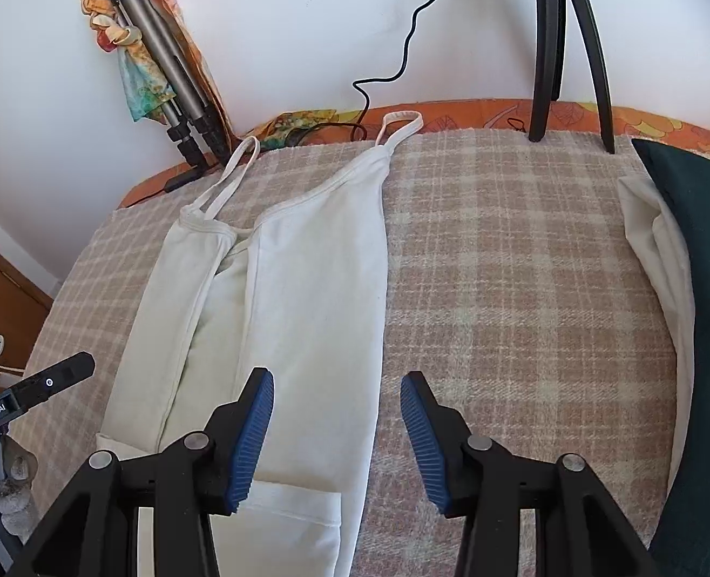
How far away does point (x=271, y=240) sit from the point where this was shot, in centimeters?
21.8 cm
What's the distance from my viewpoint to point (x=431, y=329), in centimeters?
17.1 cm
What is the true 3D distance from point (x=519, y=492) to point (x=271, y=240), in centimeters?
20.0 cm
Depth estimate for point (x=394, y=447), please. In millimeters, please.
142 mm
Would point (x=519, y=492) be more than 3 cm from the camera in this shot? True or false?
True
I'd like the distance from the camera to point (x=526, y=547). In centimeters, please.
9.5 cm
